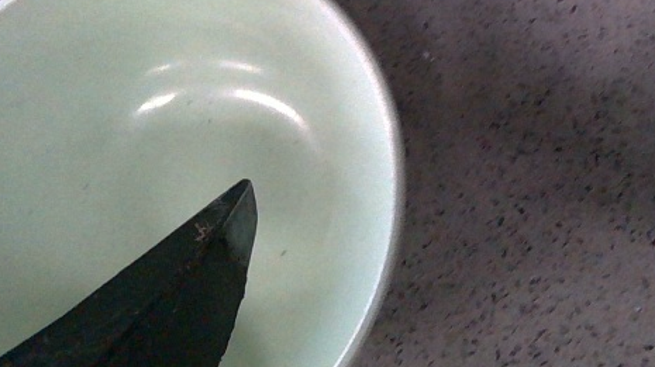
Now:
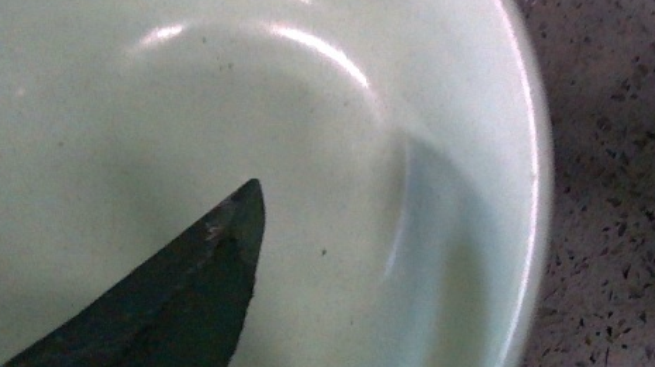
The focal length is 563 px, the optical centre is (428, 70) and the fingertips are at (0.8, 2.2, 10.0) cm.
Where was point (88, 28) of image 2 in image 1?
[102, 101]
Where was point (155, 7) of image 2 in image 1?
[152, 81]
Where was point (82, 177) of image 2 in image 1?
[105, 208]
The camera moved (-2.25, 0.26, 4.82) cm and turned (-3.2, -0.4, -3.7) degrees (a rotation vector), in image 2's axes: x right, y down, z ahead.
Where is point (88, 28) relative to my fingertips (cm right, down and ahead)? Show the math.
Same point in image 1: (102, 101)
Lens distortion: small
Corrected for the turn = (102, 101) rotated by (3.2, 0.4, 3.7) degrees = (107, 49)
Disparity in y = 49 - 28 = 21 px
Pixels from centre = 49 - 70 = -21 px
Depth = (focal length · move down - pixels from centre · move ahead) / disparity = (563 · 0.26 - (-21) · 4.82) / 21 = (146.38 - (-101.22)) / 21 = 247.6 / 21 = 11.8 cm
Right of the camera = (x - centre x) · depth / focal length = (88 - 428) · 11.8 / 563 = -7.1 cm
Down from the camera = (y - centre y) · depth / focal length = (28 - 70) · 11.8 / 563 = -0.9 cm
From the fingertips = (right, down, depth) - fingertips = (-7.1, -0.9, 11.8) - (0.8, 2.2, 10.0) = (-7.9, -3.1, 1.8) cm
Between the fingers? no
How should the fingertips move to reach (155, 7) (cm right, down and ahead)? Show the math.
Same point in image 1: (152, 81)
Lens distortion: small
Corrected for the turn = (152, 81) rotated by (3.2, 0.4, 3.7) degrees = (157, 32)
Disparity in y = 32 - 7 = 25 px
Pixels from centre = 32 - 70 = -38 px
Depth = (focal length · move down - pixels from centre · move ahead) / disparity = (563 · 0.26 - (-38) · 4.82) / 25 = (146.38 - (-183.16)) / 25 = 329.54 / 25 = 13.2 cm
Right of the camera = (x - centre x) · depth / focal length = (155 - 428) · 13.2 / 563 = -6.4 cm
Down from the camera = (y - centre y) · depth / focal length = (7 - 70) · 13.2 / 563 = -1.5 cm
From the fingertips = (right, down, depth) - fingertips = (-6.4, -1.5, 13.2) - (0.8, 2.2, 10.0) = (-7.2, -3.7, 3.2) cm
Between the fingers? no
